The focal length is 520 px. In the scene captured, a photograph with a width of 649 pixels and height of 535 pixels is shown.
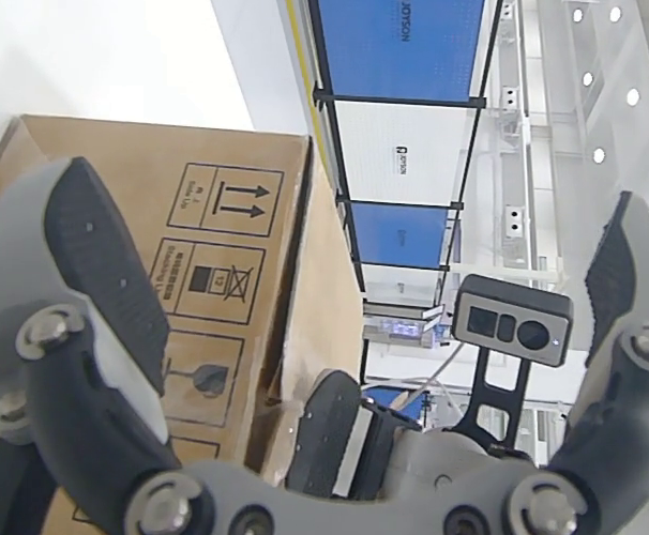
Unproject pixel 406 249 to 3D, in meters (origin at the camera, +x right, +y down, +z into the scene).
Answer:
(0.815, -0.171, 5.074)

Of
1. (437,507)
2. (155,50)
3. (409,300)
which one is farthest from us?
(409,300)

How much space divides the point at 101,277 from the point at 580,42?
8.673m

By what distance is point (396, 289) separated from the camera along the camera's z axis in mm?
5983

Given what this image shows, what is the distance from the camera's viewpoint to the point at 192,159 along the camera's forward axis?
0.771 ft

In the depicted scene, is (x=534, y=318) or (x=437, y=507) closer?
(x=437, y=507)

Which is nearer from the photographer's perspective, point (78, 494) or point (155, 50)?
point (78, 494)

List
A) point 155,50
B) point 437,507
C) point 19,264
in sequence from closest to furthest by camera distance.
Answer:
point 437,507 → point 19,264 → point 155,50

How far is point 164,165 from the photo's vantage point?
237mm

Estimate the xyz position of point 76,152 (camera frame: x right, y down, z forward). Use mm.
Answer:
(-120, -55, 247)

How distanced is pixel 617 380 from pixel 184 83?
43.3 centimetres

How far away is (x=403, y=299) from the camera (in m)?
6.197

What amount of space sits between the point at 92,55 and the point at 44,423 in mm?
306

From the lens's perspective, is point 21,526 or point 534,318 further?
point 534,318

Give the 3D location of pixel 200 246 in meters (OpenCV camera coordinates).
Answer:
(-0.051, -0.009, 0.219)

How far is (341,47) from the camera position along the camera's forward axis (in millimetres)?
2907

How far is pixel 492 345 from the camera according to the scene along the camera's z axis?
0.312 meters

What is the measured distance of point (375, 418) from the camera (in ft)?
0.886

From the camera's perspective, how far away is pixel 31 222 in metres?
0.091

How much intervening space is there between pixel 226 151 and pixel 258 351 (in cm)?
9.3

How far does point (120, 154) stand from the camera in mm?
243

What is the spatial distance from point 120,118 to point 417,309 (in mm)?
6126

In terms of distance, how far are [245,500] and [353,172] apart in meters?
4.108
